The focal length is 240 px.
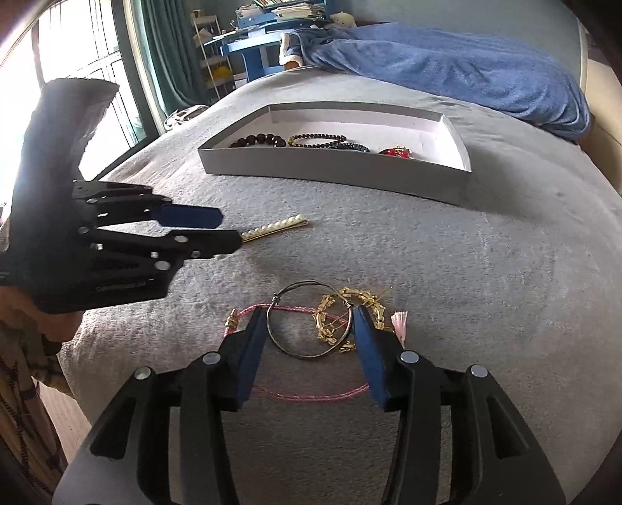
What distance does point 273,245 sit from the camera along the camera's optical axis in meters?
0.175

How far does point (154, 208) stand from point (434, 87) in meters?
0.968

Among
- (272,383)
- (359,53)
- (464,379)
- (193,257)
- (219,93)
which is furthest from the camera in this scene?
(219,93)

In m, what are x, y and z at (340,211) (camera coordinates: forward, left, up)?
(0.192, -0.027, 0.035)

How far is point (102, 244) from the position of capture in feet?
0.294

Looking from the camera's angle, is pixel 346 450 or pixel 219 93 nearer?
pixel 346 450

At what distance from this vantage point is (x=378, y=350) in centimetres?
8.0

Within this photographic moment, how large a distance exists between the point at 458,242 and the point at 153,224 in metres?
0.286

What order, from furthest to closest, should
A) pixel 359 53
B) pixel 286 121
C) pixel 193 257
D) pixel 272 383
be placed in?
pixel 359 53 → pixel 286 121 → pixel 193 257 → pixel 272 383

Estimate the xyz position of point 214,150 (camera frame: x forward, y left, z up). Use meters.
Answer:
(0.232, 0.102, 0.115)

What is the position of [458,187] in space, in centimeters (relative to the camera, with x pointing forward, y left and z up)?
(17.1, -13.0, 5.8)

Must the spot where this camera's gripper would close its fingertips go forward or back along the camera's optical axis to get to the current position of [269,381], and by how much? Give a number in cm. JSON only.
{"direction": "back", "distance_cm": 2.1}

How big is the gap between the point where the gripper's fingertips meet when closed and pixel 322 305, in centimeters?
1.2

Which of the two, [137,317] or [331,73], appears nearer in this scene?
[137,317]

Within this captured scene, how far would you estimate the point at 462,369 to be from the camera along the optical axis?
0.320 ft

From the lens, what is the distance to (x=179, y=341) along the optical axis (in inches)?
4.93

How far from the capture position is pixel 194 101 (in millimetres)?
1533

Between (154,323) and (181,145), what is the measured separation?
0.360 metres

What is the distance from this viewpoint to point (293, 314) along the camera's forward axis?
136mm

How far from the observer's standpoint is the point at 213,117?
451mm

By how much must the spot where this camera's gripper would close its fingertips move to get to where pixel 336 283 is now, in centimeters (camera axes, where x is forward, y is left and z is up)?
(1.7, -1.6, 1.9)

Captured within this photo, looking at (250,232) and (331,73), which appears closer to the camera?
(250,232)

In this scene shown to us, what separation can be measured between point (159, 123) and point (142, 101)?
0.282 meters

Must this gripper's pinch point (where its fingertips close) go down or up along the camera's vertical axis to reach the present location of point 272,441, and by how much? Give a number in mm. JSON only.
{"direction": "down", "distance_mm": 51}

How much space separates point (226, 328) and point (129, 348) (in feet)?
0.252

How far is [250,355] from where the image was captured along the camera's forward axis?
0.275ft

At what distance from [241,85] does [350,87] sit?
1563 mm
